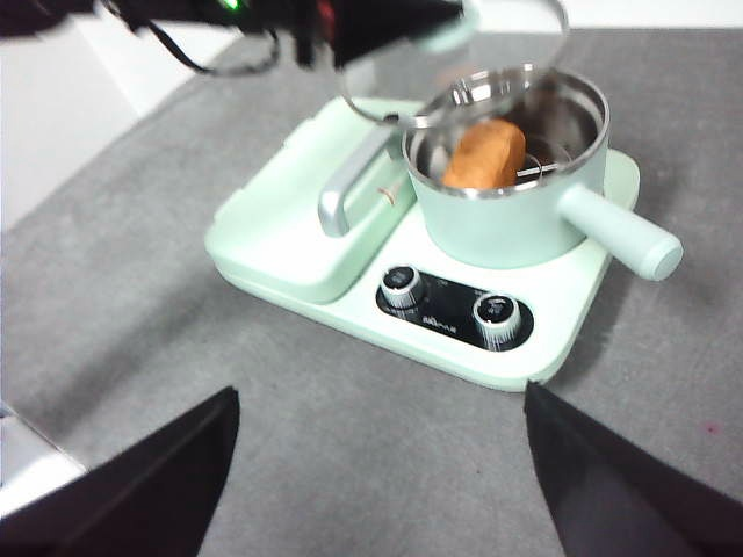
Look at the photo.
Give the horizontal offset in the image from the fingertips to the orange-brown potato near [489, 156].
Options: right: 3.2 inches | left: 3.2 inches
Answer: right: 3.2 inches
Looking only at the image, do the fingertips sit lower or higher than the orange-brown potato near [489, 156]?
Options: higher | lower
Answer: lower
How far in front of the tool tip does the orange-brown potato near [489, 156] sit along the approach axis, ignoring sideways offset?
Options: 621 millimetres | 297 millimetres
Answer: 297 millimetres
